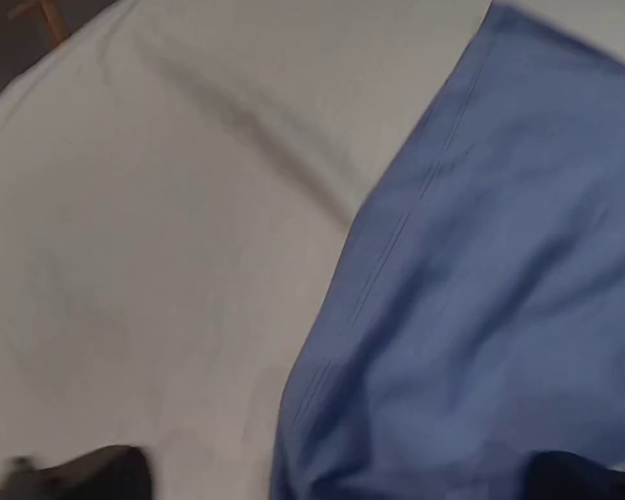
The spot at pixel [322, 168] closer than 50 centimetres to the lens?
Yes.
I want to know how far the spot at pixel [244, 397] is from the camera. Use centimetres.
Close to 15.6 centimetres.
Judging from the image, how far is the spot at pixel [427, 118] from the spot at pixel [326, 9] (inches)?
They're about 10.8 inches apart.
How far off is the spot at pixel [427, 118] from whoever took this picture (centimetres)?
24.1 centimetres from the camera.
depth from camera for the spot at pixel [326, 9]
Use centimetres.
Around 40.2 centimetres.
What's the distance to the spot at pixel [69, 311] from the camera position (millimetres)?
Roughly 194 millimetres.
